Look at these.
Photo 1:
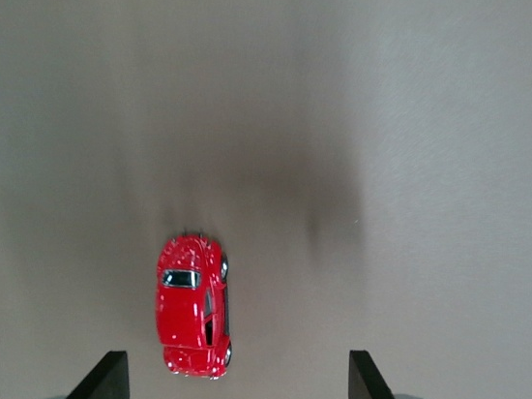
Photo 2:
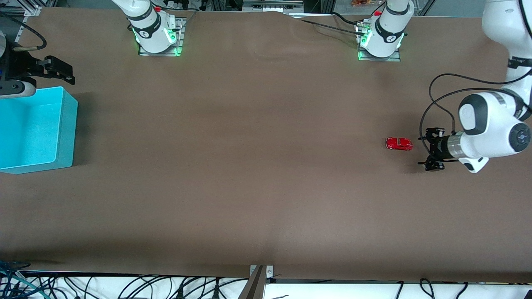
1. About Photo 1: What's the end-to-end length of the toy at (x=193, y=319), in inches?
About 3 inches, I think.
